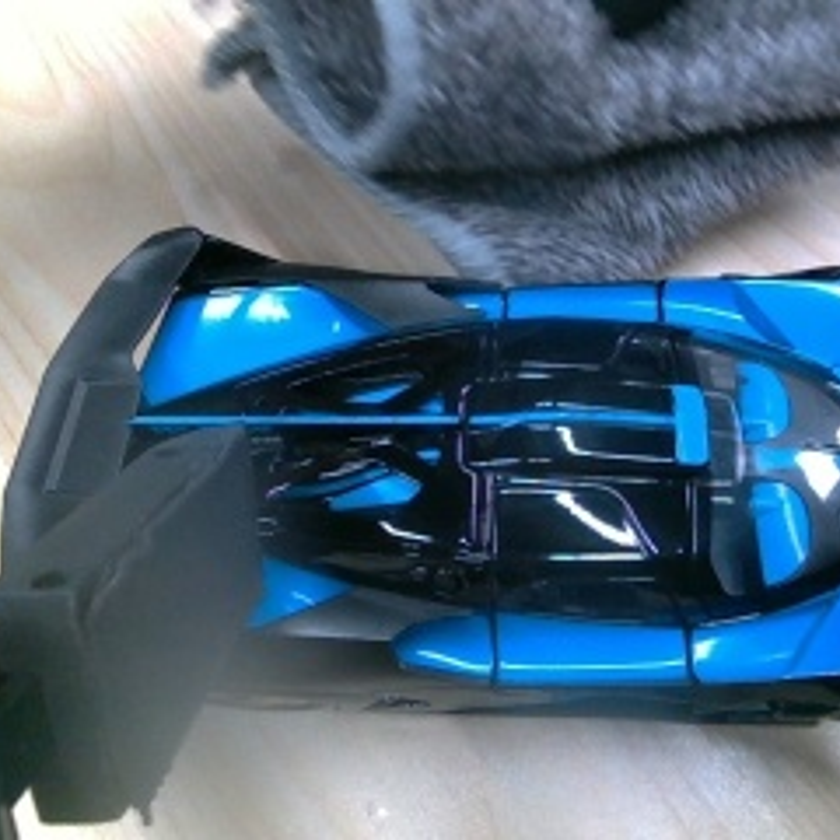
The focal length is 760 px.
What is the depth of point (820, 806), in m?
0.11
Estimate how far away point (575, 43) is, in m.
0.12
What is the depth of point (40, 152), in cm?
17.8
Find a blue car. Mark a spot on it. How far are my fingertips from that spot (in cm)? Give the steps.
Where the fingertips would meet: pixel (559, 463), depth ≈ 11.2 cm
Blue car: pixel (568, 463), depth ≈ 9.6 cm
Ahead = object depth − fingertip depth = 9.6 − 11.2 = -1.6 cm
Right of the fingertips ≈ 0.0 cm
Down from the fingertips ≈ -0.1 cm
Distance = √(ahead² + right² + down²) = √((-1.6)² + 0.0² + (-0.1)²) = 1.6 cm
